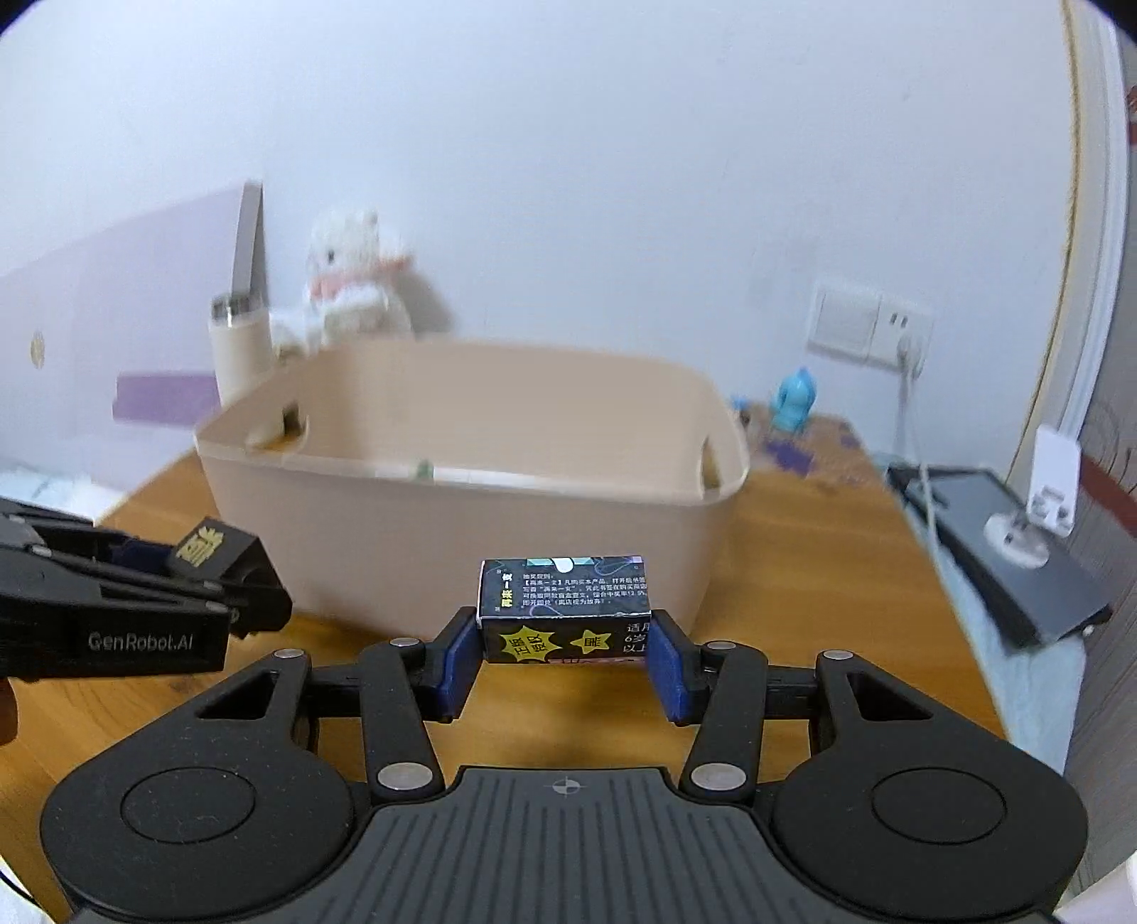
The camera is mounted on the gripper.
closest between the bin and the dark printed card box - The dark printed card box.
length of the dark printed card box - 4.4 centimetres.
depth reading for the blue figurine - 56.3 centimetres.
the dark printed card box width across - 2.8 centimetres.
